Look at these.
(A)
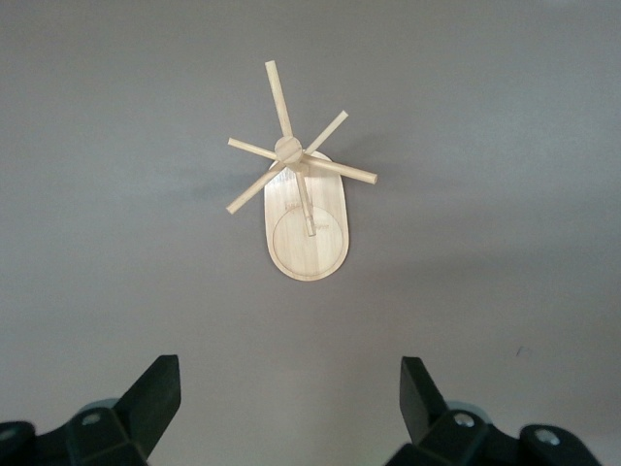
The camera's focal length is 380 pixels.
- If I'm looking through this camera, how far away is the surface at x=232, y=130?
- 0.623 m
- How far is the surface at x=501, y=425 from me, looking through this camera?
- 0.675 m
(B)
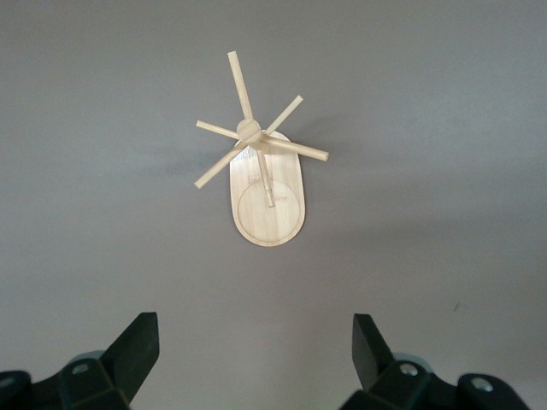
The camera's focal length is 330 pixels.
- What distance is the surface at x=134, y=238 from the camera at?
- 0.645 m
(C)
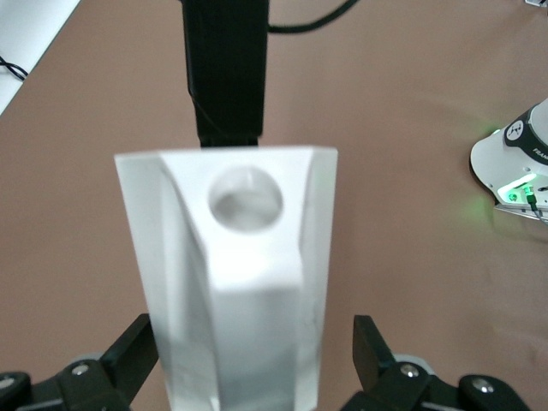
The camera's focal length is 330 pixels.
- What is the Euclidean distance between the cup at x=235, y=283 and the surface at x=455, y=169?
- 0.730 m
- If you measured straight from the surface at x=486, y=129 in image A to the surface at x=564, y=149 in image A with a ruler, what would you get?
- 0.136 m
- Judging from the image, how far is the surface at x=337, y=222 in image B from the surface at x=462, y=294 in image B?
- 0.292 m
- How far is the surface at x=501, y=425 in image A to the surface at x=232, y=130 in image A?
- 0.704 m
